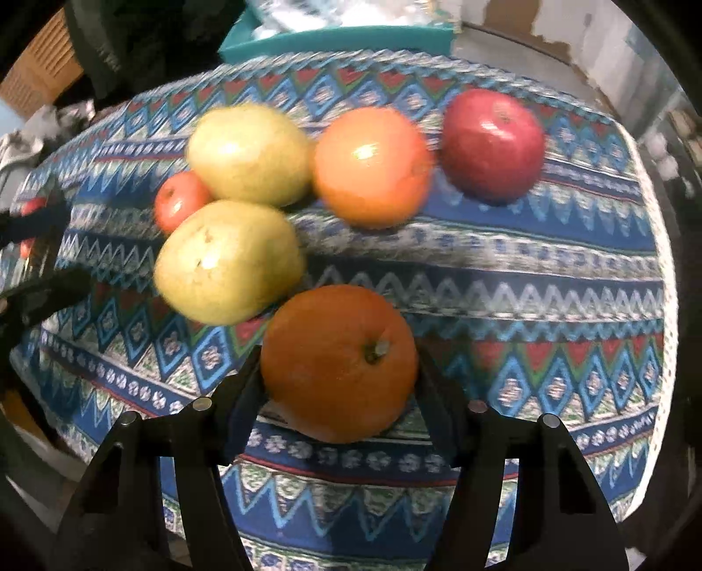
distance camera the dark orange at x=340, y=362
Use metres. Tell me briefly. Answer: I'd estimate 0.084 m.
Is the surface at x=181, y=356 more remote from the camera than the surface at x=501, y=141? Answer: Yes
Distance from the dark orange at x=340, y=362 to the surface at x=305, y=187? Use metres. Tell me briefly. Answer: About 0.101 m.
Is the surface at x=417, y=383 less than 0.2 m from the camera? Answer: Yes
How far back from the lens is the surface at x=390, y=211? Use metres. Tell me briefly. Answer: 0.125 m from the camera.
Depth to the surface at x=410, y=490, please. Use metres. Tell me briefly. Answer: 0.110 m.
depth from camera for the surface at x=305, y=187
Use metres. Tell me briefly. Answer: 0.145 m from the camera.
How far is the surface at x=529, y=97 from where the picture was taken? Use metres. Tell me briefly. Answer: It's roughly 0.154 m from the lens.
